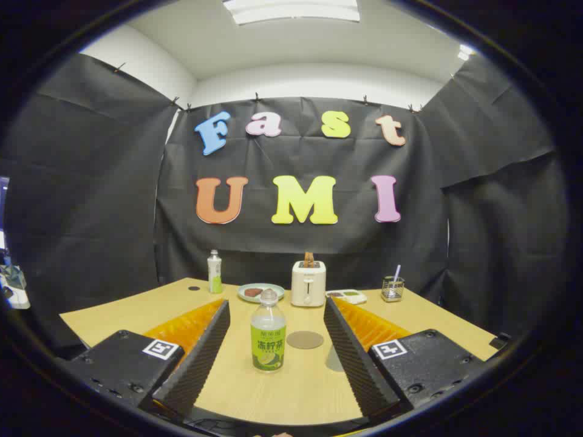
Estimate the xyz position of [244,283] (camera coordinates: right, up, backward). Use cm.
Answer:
(-24.3, -39.2, -95.3)

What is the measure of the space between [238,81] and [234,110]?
569 mm

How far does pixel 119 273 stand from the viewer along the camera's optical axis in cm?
65.9

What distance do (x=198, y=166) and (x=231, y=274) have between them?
0.773m

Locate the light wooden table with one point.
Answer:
[274,388]

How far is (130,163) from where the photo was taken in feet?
2.523

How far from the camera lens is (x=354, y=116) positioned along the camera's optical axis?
112.9 centimetres

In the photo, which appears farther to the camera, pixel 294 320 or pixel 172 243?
pixel 172 243

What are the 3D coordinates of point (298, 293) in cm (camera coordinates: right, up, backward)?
(2.8, -31.2, -66.5)

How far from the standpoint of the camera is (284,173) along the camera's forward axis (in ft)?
3.508

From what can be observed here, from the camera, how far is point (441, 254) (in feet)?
3.051

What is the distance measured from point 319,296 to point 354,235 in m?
0.456

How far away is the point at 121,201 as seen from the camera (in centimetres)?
72.8

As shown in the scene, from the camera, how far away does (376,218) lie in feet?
3.262

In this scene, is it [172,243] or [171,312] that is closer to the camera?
[171,312]

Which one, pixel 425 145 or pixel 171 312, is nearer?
pixel 171 312

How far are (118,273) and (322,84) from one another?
206.4cm

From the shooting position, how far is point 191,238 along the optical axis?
99.6 cm
